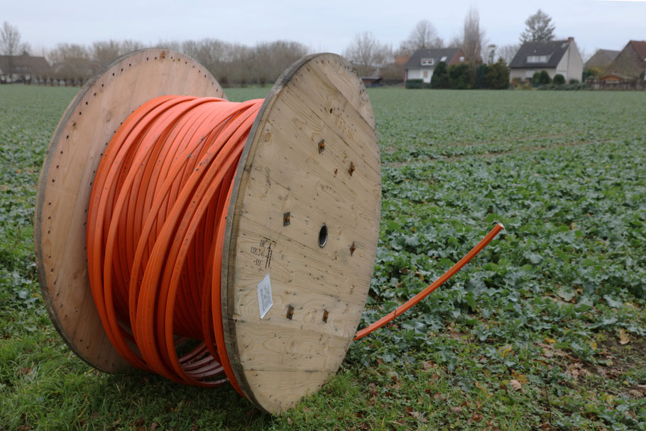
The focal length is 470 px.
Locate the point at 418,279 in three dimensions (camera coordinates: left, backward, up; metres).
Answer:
(-0.88, -4.35, -0.59)

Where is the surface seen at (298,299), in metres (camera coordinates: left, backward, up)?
(0.13, -2.46, -0.44)

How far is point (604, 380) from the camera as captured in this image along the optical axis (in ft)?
10.7

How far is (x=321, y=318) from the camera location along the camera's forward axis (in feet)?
8.98

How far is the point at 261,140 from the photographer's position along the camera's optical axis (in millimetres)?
2061

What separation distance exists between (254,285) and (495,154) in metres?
11.3

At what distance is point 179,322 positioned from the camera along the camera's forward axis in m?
2.78

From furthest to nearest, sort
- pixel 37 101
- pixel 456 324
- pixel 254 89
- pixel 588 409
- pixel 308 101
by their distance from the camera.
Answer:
pixel 254 89
pixel 37 101
pixel 456 324
pixel 588 409
pixel 308 101

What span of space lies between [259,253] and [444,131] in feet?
48.5

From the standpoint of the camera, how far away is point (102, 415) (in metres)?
2.67

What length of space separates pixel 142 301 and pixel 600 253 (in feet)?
16.3

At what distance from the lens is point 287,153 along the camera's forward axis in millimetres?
2242

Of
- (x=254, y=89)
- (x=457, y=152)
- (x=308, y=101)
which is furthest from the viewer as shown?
(x=254, y=89)

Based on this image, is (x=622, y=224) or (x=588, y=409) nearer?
(x=588, y=409)

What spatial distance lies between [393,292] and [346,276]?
1292 mm

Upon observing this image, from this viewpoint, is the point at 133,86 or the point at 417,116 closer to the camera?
the point at 133,86

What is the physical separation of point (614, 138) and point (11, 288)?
55.5 feet

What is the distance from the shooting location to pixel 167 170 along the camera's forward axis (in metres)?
2.61

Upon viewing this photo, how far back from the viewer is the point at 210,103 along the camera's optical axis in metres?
3.08

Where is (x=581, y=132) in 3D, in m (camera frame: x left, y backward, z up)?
(-9.04, -16.44, 2.90)

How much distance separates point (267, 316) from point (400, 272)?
2548mm

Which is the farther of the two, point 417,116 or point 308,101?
point 417,116

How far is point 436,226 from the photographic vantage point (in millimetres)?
5629
